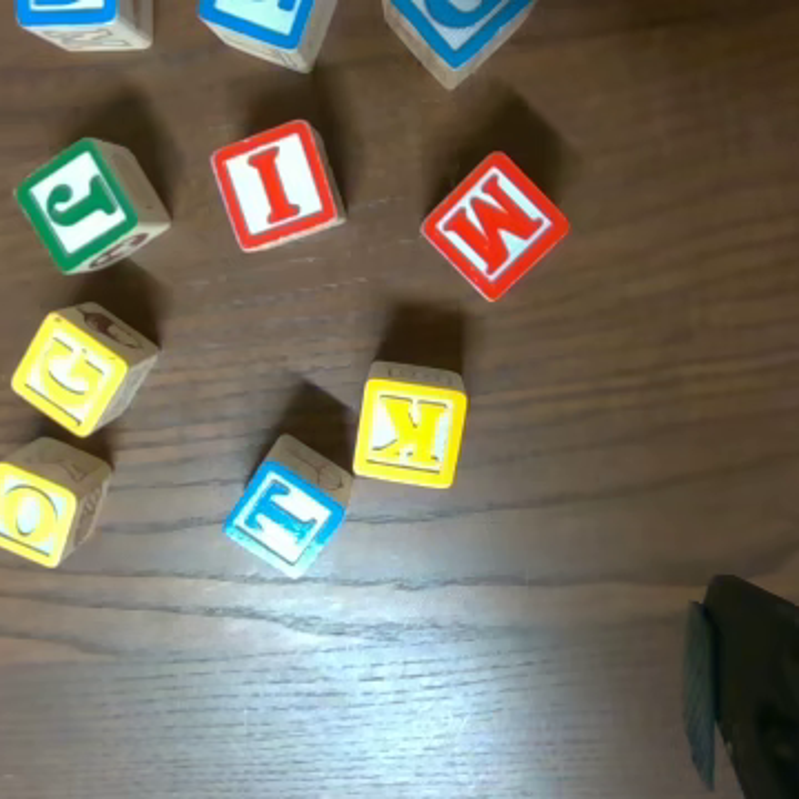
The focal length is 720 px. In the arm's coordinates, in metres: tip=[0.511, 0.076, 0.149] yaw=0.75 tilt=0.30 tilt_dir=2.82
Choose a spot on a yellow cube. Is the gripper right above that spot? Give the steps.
Yellow cube: at (416, 400)
Spot straight below the gripper: (369, 443)
Error right in the picture ≈ 0.014 m
Error up in the picture ≈ 0.014 m
Picture right, in the arm's axes = (cos(yaw), sin(yaw)) = (cos(0.75), sin(0.75)) = (0.732, 0.682)
Picture up, in the arm's axes = (-sin(yaw), cos(yaw)) = (-0.682, 0.732)
Move = error right × picture right + error up × picture up = 0.014 × (0.732, 0.682) + 0.014 × (-0.682, 0.732) = (0.001, 0.020) m
Target = tip + move = (0.511, 0.076) + (0.001, 0.020) = (0.512, 0.096) m
Length of the move = √(0.001² + 0.020²) = 0.02002 m
Lined up (within 0.02 m)? 0.02002 ≥ 0.02, so no
